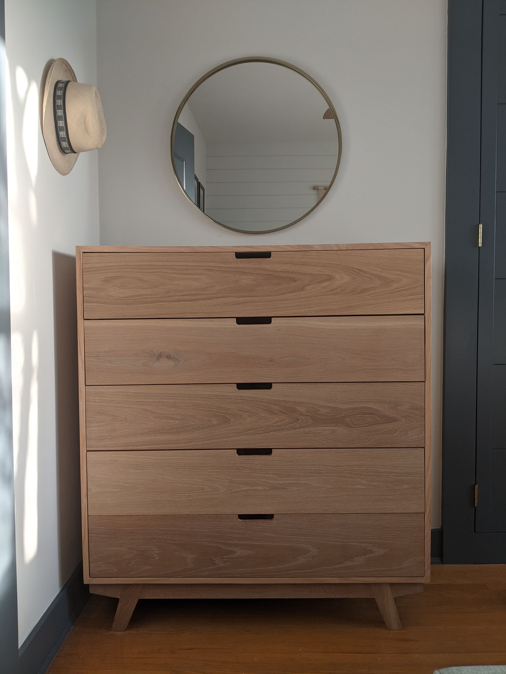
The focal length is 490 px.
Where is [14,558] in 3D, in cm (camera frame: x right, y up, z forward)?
(-58, -54, 120)

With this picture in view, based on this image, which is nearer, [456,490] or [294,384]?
[294,384]

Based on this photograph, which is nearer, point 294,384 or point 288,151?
point 294,384

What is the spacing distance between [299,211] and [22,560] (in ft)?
4.81

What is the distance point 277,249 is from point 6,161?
2.44 feet

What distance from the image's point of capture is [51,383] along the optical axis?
1.49 meters

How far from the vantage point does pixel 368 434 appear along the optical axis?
1493mm

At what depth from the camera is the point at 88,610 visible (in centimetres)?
166

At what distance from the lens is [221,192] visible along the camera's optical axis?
1.91 meters

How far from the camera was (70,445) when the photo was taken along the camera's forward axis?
1.66 metres

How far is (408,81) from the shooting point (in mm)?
1890

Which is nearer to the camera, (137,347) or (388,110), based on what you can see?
(137,347)

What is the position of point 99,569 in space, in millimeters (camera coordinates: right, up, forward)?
(-465, -706, 1493)

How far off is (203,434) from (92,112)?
1.02 m

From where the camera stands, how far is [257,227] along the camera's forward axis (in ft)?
6.29

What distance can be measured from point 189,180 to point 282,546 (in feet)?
4.44

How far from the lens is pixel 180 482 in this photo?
1491 mm

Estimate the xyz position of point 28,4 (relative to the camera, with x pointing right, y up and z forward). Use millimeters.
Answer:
(-602, 893, 1319)

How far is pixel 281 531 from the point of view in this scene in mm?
1496

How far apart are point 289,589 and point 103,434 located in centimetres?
75

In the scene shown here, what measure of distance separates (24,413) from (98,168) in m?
1.06
